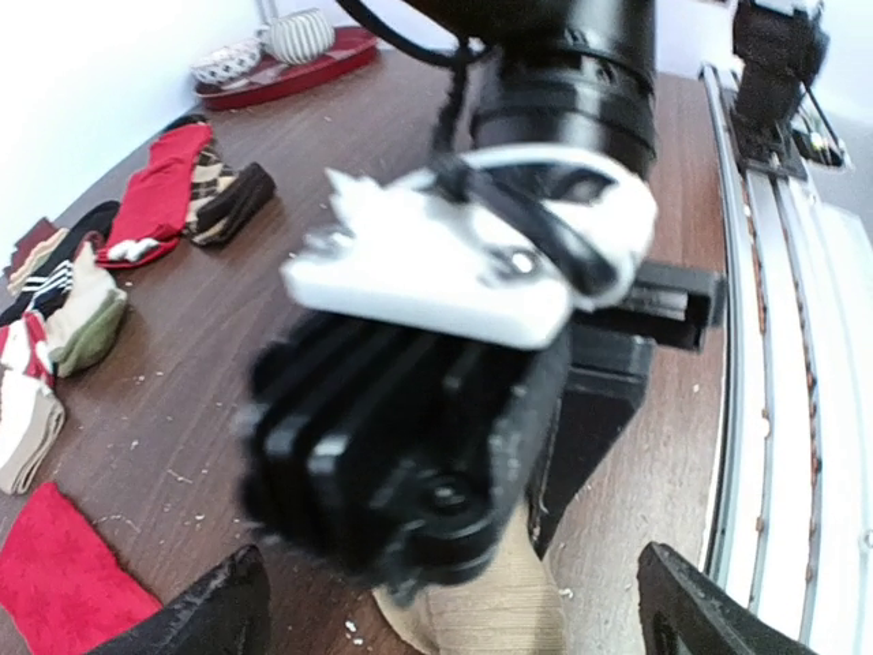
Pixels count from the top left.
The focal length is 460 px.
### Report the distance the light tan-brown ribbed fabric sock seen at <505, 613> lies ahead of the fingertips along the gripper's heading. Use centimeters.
Approx. 0.9 centimeters.

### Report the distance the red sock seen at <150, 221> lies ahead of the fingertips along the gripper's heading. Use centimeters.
Approx. 27.5 centimeters.

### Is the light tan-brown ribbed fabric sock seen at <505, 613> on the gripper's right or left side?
Right.

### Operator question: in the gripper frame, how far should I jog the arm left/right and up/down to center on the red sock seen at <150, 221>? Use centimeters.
26.2 centimeters to the left and 4.2 centimeters up.

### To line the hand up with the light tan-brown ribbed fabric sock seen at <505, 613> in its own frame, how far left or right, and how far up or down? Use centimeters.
1.5 centimeters to the right and 3.2 centimeters down.

